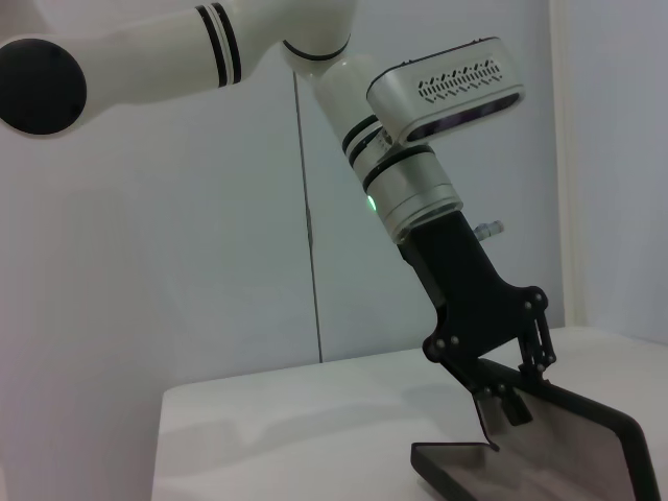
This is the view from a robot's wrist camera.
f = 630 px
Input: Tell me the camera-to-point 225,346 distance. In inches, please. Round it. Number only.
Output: 32
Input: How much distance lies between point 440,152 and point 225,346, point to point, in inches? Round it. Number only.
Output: 15
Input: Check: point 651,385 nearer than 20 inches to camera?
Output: No.
